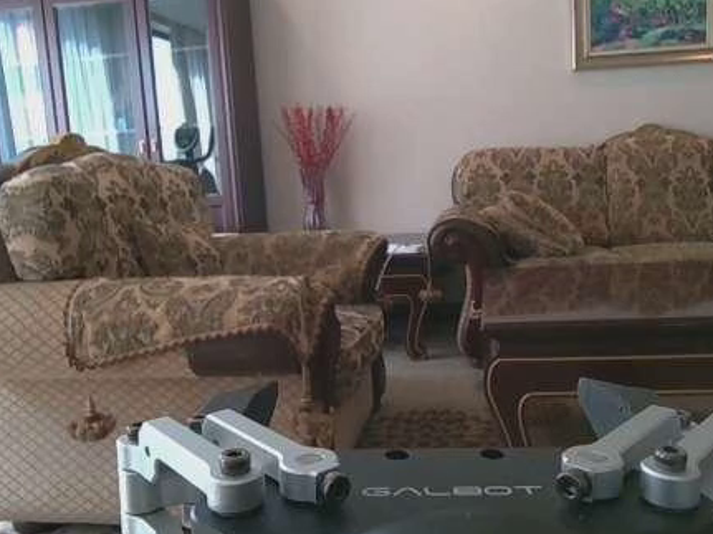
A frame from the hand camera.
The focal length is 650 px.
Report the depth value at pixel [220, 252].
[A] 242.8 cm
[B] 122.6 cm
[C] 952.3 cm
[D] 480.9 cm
A
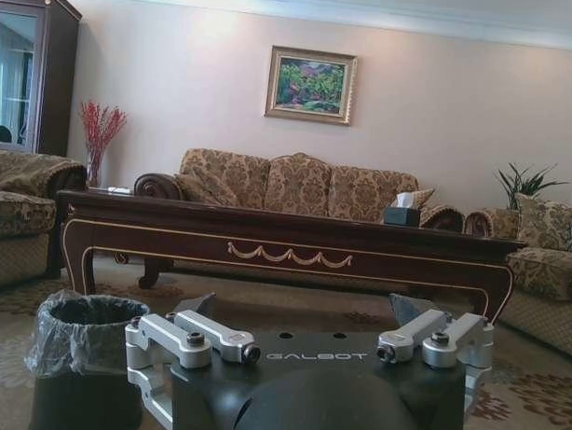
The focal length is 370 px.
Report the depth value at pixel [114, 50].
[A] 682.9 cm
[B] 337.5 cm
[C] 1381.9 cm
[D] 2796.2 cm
B
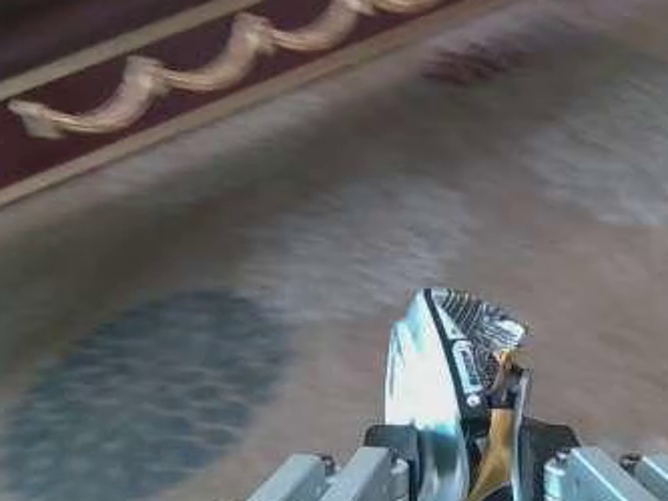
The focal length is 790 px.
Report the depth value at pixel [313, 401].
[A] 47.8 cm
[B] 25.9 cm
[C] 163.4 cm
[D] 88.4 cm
D
